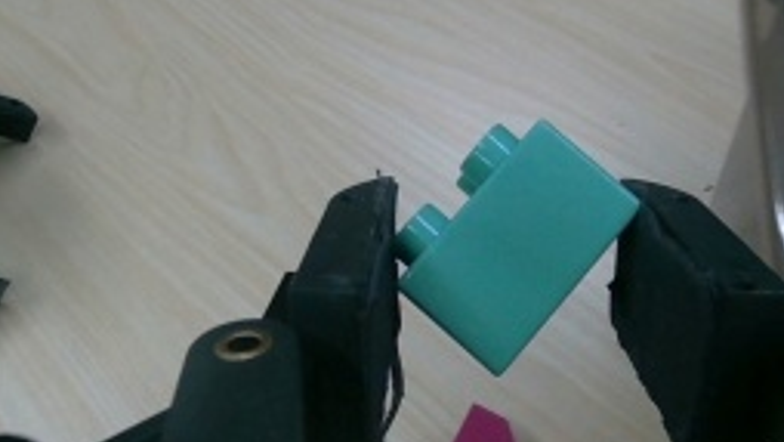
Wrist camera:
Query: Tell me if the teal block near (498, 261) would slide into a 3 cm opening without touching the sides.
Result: Yes
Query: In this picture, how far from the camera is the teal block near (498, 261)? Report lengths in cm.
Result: 8.5
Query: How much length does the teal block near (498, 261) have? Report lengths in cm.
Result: 2.8
